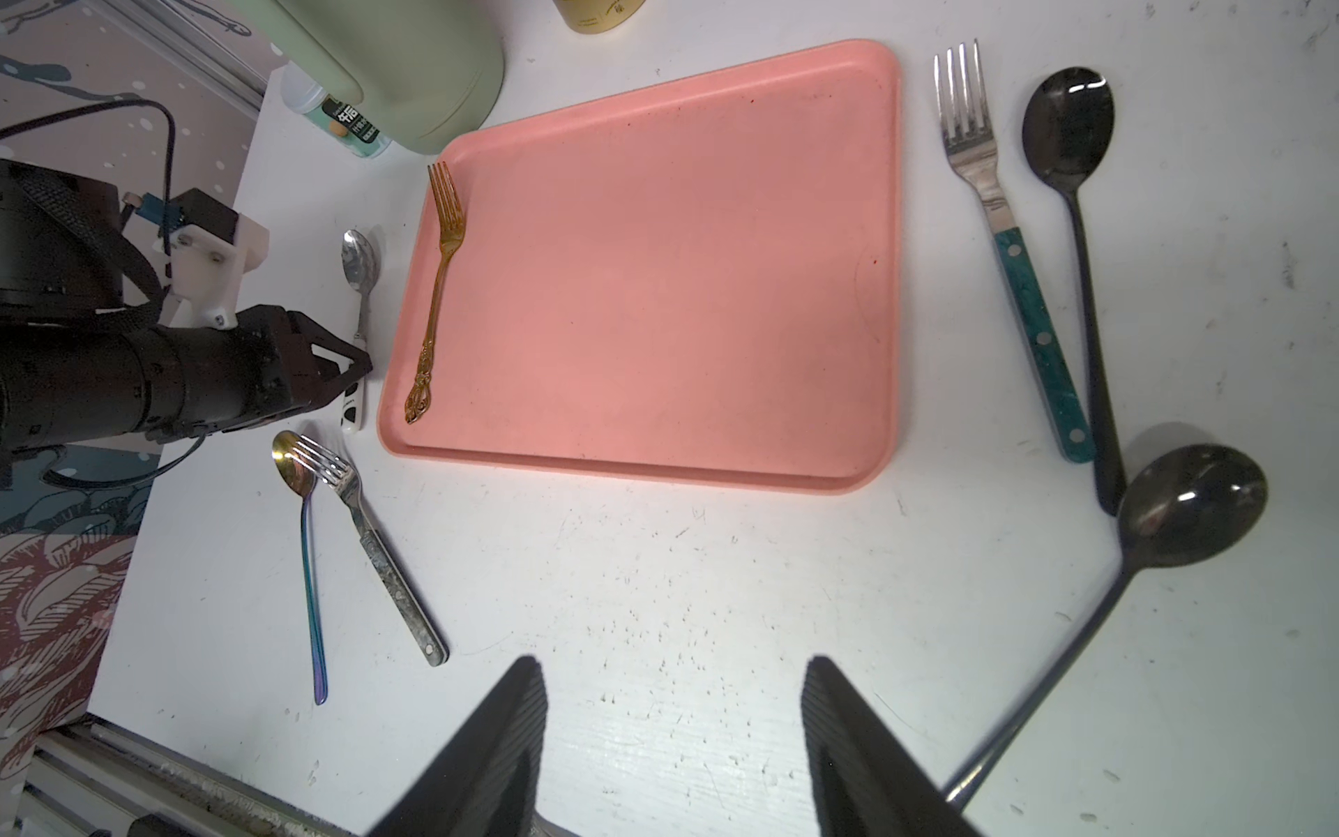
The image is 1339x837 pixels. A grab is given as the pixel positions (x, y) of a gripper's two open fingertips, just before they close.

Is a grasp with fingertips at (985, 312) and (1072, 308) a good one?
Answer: Yes

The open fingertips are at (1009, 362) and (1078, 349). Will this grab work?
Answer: Yes

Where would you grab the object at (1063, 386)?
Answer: [[998, 342], [1075, 324]]

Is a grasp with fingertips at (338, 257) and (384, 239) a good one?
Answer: Yes

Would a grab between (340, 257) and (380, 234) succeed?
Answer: Yes

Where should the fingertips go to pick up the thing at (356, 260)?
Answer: [[334, 286], [385, 228]]

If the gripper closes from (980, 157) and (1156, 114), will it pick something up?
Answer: Yes

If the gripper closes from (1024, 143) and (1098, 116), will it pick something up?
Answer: No

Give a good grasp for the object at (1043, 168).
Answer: [[985, 156], [1145, 105]]

